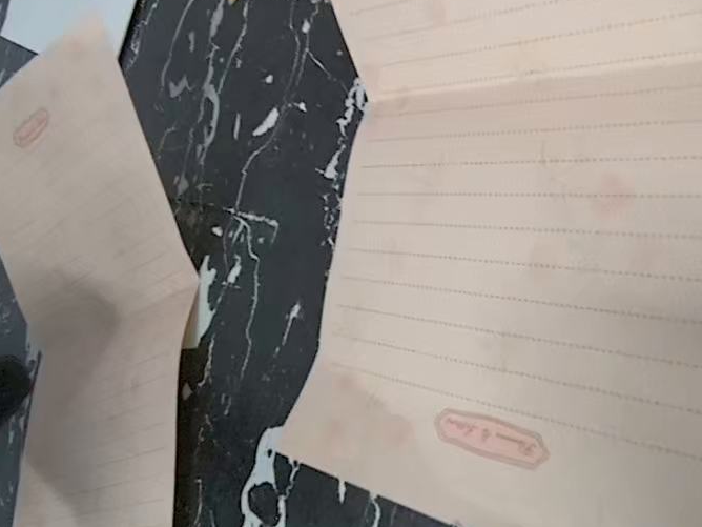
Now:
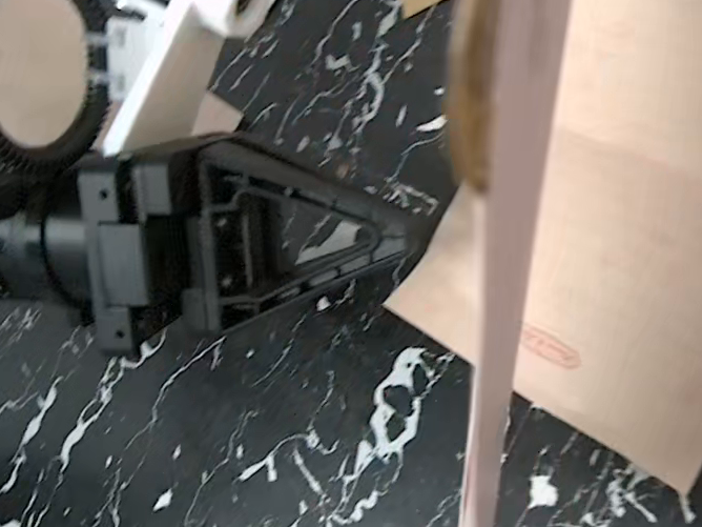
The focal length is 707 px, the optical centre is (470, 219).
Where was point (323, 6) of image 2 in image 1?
[164, 27]
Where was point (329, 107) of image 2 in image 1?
[176, 144]
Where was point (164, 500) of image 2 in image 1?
out of view
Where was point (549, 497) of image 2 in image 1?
out of view
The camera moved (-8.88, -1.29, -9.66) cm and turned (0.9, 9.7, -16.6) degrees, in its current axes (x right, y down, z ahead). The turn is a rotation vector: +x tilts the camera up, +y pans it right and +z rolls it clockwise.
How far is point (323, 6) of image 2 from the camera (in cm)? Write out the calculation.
Match in image 1: (164, 27)
Lens distortion: small, but non-square pixels can throw off triangulation
Depth by eye ≈ 41.4 cm
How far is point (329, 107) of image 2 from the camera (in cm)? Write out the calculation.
Match in image 1: (176, 144)
Lens distortion: small, but non-square pixels can throw off triangulation
Depth by eye ≈ 38.0 cm
